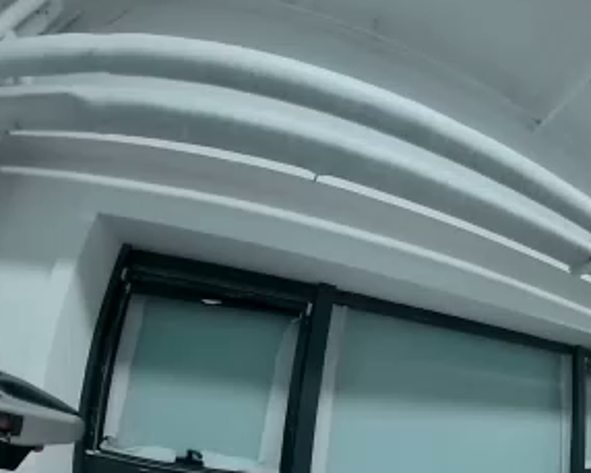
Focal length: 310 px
What's the distance between the spot at pixel <426, 100> and the spot at pixel <381, 457>?
A: 1.77 m
B: 3.00 m
A
Guess how far the spot at pixel <383, 469> is from the lens.
A: 0.61 m
B: 0.34 m
C: 1.98 m
D: 1.10 m
D
please estimate depth for the spot at pixel <275, 290>
A: 0.18 m
B: 1.40 m
C: 0.71 m
D: 0.36 m
B
So how far away from us is the spot at pixel <197, 271> in this picture?
A: 2.19 m
B: 3.34 m
C: 1.43 m
D: 0.94 m
C
